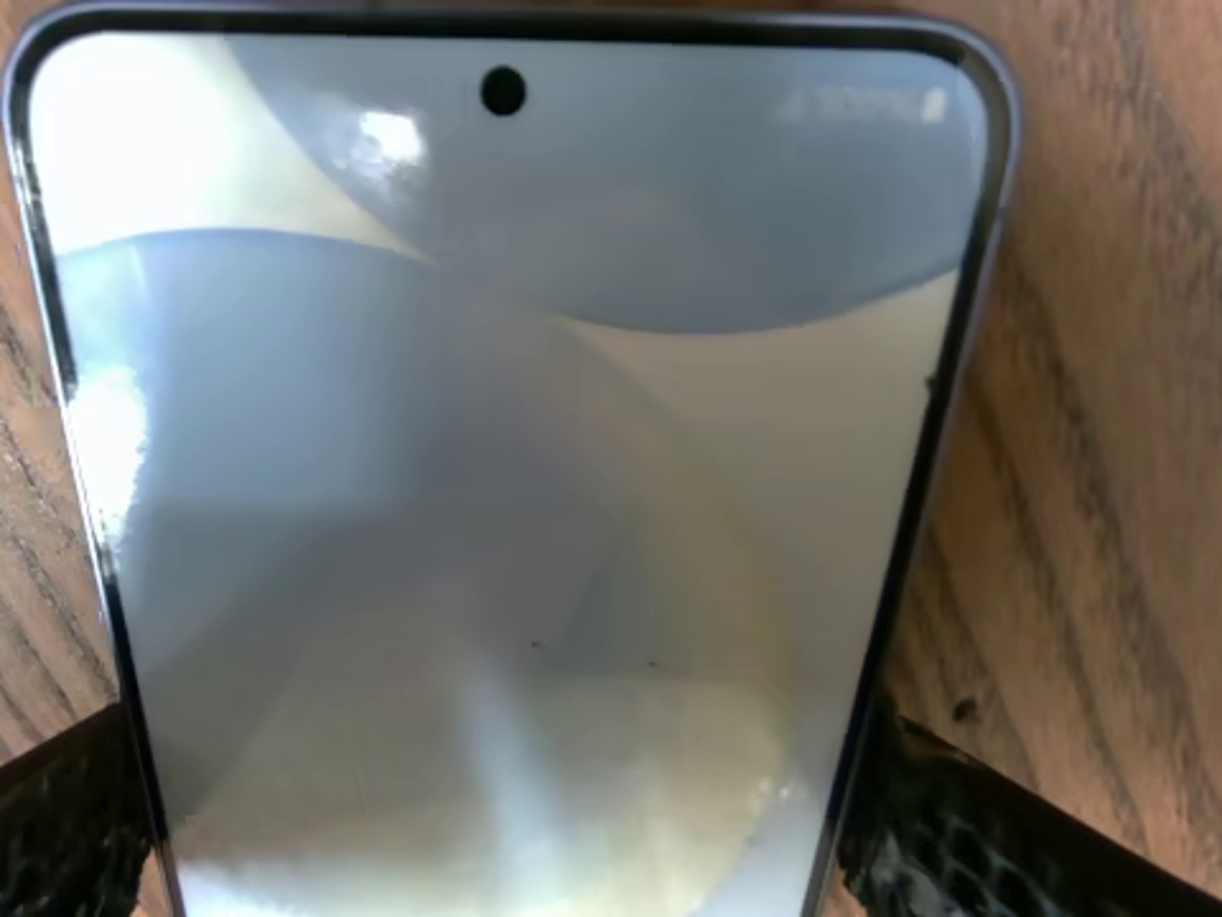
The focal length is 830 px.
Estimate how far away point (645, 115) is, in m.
0.061
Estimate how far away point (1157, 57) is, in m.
0.068
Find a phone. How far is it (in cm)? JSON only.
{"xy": [510, 485], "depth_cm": 7.3}
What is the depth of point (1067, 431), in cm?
8.1
